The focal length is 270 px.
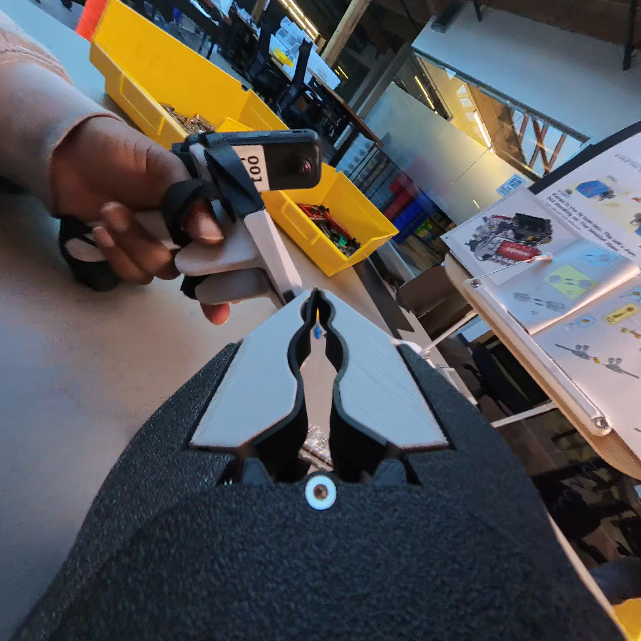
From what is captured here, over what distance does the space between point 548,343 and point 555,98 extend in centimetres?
478.3

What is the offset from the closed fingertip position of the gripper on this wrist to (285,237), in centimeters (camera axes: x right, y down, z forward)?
(-6.1, -13.0, 31.6)

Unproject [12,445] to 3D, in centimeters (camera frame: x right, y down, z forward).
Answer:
(-14.4, 5.8, 12.5)

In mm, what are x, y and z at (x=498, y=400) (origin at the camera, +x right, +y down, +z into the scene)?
(1234, 553, 1860)

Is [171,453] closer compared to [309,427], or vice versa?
[171,453]

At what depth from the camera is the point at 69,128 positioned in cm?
15.7

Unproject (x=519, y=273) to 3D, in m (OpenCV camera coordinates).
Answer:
(0.256, -0.060, 0.346)

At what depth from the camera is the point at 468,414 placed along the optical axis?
0.072 meters

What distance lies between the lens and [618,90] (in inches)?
113.99

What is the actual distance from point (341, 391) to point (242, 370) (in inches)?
1.25

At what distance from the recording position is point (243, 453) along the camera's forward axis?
0.063m

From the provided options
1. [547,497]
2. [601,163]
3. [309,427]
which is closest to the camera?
[309,427]

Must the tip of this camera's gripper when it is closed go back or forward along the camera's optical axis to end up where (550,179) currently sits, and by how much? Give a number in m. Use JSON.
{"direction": "forward", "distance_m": 0.211}

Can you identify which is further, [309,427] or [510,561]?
[309,427]

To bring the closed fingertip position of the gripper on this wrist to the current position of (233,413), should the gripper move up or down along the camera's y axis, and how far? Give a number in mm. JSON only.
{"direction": "down", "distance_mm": 39}

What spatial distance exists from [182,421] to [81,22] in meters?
2.108

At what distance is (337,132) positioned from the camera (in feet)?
15.154

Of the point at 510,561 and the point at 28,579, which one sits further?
the point at 28,579

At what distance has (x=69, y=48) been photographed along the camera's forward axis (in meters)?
0.400

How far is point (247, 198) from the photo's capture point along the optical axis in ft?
0.508

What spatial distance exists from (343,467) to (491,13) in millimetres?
6391

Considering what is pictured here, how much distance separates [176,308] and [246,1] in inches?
290.01

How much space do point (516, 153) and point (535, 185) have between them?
4809 mm

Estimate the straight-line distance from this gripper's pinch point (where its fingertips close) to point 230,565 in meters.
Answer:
0.123

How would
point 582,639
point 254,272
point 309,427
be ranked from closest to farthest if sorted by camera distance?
1. point 582,639
2. point 254,272
3. point 309,427

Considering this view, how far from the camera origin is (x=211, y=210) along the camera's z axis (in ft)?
0.512

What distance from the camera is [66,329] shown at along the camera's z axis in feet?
0.554
